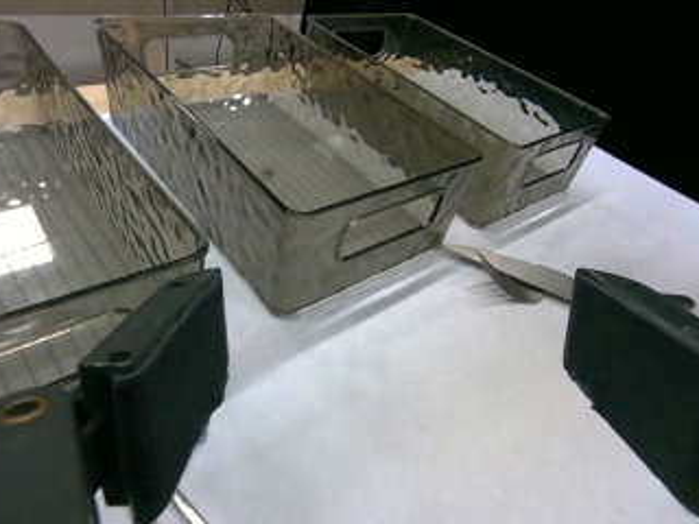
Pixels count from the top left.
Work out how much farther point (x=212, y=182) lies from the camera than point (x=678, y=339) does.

20.8 centimeters

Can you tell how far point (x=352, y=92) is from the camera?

37.8 centimeters

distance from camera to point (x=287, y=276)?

24.9 centimeters

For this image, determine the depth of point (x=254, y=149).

40.3 centimeters

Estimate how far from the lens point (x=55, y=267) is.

26.5 centimeters

